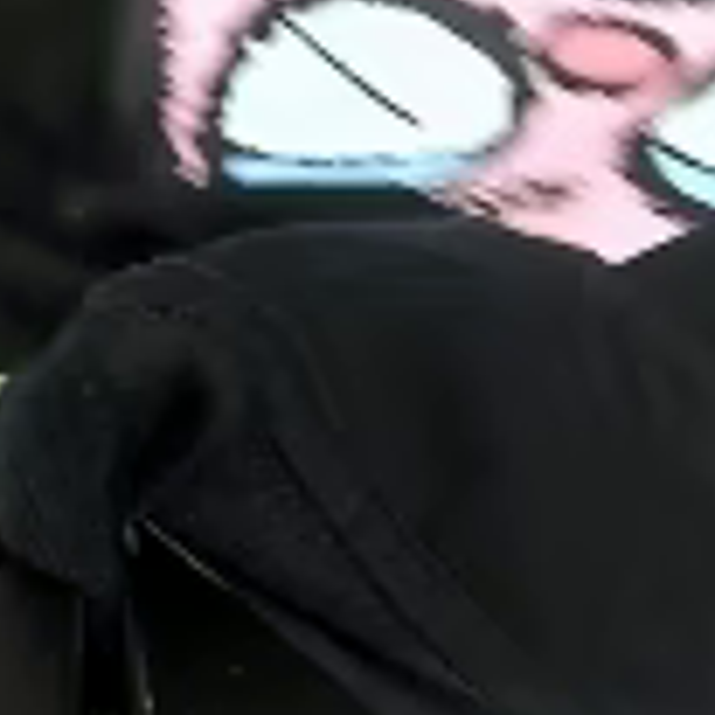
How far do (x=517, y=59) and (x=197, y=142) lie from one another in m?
0.094

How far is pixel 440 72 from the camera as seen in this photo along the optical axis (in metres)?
0.456

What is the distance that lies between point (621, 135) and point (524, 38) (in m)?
0.037

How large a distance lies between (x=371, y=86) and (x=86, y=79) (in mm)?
87

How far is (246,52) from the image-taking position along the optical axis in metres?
0.466

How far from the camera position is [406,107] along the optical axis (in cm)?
45.9

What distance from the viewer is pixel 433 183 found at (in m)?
0.460

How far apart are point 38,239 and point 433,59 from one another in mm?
130

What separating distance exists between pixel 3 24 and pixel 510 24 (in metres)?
0.149

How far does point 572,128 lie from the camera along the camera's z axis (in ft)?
1.482

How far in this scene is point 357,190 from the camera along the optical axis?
464 mm

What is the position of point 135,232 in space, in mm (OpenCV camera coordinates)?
(-67, -38, 478)

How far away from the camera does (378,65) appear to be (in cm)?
45.9

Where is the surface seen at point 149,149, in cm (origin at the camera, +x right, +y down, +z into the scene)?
(-6.2, -6.3, 47.6)

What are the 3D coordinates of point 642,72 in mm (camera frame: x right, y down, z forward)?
(75, -76, 447)

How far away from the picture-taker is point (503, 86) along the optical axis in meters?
0.454

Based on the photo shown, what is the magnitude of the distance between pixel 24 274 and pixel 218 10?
9.9 cm

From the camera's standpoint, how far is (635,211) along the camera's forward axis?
17.75 inches
